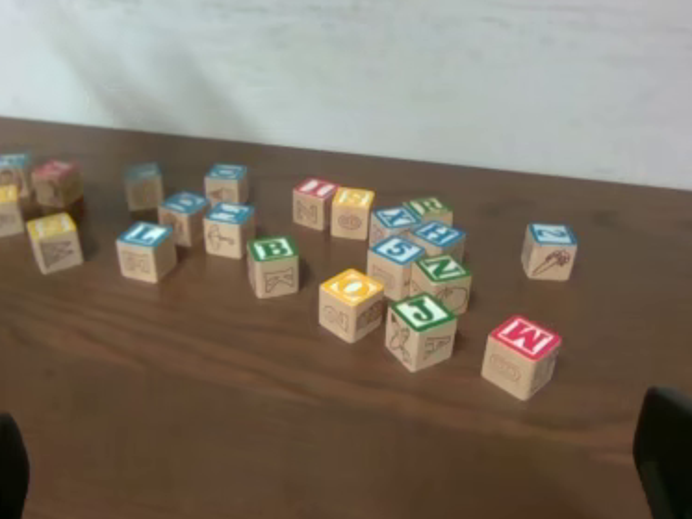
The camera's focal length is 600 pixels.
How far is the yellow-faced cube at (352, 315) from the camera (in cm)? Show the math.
True size ~ 4.6 cm
Edge pixels: (352, 269), (352, 341)
Size in the image = 341 - 269 = 72 px
Depth = focal length * true size / size in the image = 600 * 4.6 / 72 = 38.3 cm
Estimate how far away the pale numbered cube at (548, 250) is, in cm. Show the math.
True size ~ 3.9 cm
Edge pixels: (546, 278), (551, 224)
Size in the image = sqrt((551 - 546)**2 + (278 - 224)**2) = 54 px
Depth = focal length * true size / size in the image = 600 * 3.9 / 54 = 43.3 cm
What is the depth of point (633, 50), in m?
0.524
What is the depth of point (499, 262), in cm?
45.7
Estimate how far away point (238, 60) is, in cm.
62.2
